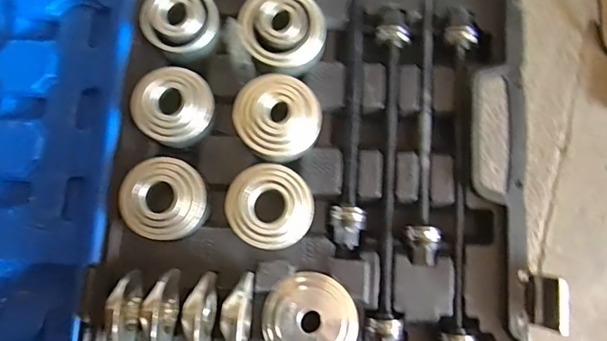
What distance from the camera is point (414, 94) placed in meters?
0.469

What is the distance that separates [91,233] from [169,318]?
108 millimetres

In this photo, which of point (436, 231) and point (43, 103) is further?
point (43, 103)

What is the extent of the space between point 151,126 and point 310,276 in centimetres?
20.7

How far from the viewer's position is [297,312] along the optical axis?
436 mm

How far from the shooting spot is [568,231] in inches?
19.35

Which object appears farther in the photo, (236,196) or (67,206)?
(67,206)

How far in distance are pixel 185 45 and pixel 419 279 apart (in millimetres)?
320

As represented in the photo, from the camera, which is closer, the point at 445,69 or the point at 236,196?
the point at 236,196

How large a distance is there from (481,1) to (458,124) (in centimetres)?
13.1

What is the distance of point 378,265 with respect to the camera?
0.454 metres

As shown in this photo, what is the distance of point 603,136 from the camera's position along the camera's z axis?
50.3 cm

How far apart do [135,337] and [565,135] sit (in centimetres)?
48.5

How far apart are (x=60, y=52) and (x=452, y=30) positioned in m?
0.413

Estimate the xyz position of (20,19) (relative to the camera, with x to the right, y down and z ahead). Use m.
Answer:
(-0.307, -0.165, 0.500)

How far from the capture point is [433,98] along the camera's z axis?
472 millimetres

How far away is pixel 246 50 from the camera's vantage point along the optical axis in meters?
0.455

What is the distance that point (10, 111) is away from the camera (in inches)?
19.29

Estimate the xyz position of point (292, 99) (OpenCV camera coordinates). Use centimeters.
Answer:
(-1.0, -6.6, 43.1)

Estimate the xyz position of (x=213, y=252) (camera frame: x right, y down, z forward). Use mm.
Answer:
(-87, 79, 455)

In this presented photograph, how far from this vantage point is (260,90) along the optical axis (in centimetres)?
43.5
